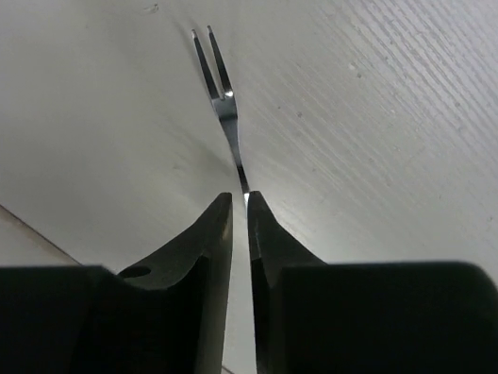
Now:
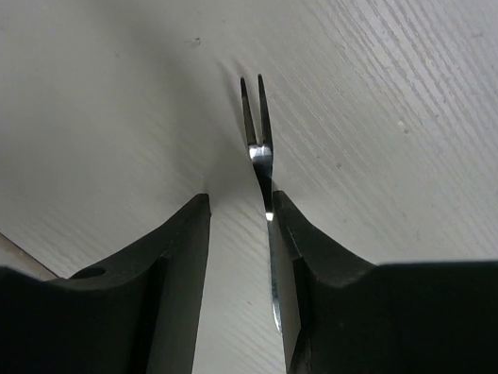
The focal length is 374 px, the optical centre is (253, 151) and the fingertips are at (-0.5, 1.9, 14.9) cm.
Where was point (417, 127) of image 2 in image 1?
[369, 71]
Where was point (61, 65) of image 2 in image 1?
[42, 42]
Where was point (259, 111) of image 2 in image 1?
[218, 67]
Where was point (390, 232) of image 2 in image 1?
[360, 179]
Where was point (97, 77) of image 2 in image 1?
[74, 51]
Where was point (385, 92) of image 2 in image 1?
[333, 38]
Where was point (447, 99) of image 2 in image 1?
[394, 40]
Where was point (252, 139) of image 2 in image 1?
[215, 94]
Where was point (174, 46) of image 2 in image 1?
[136, 14]
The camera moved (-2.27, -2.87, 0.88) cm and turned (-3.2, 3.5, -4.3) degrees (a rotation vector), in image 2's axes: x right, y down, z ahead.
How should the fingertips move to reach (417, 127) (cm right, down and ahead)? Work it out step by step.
Match in image 1: (369, 71)
Lens distortion: small
Corrected for the turn = (369, 71) rotated by (3.2, -3.5, 4.3) degrees = (352, 59)
Shift in y = 59 - 127 = -68 px
Pixels from centre = 59 - 151 = -92 px
Depth = (focal length * move down - pixels from centre * move ahead) / shift = (374 * (-2.87) - (-92) * 0.88) / (-68) = (-1073.38 - (-80.96)) / (-68) = -992.42 / (-68) = 14.6 cm
Right of the camera = (x - centre x) * depth / focal length = (417 - 253) * 14.6 / 374 = 6.4 cm
Down from the camera = (y - centre y) * depth / focal length = (127 - 151) * 14.6 / 374 = -0.9 cm
Offset = (right, down, depth) - fingertips = (6.4, -0.9, 14.6) - (-0.5, 1.9, 14.9) = (6.9, -2.8, -0.3) cm
Between the fingers? no
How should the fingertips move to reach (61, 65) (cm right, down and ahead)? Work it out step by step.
Match in image 1: (42, 42)
Lens distortion: small
Corrected for the turn = (42, 42) rotated by (3.2, -3.5, 4.3) degrees = (16, -3)
Shift in y = -3 - 65 = -68 px
Pixels from centre = -3 - 151 = -154 px
Depth = (focal length * move down - pixels from centre * move ahead) / shift = (374 * (-2.87) - (-154) * 0.88) / (-68) = (-1073.38 - (-135.52)) / (-68) = -937.86 / (-68) = 13.8 cm
Right of the camera = (x - centre x) * depth / focal length = (61 - 253) * 13.8 / 374 = -7.1 cm
Down from the camera = (y - centre y) * depth / focal length = (65 - 151) * 13.8 / 374 = -3.2 cm
Offset = (right, down, depth) - fingertips = (-7.1, -3.2, 13.8) - (-0.5, 1.9, 14.9) = (-6.6, -5.1, -1.1) cm
Between the fingers? no
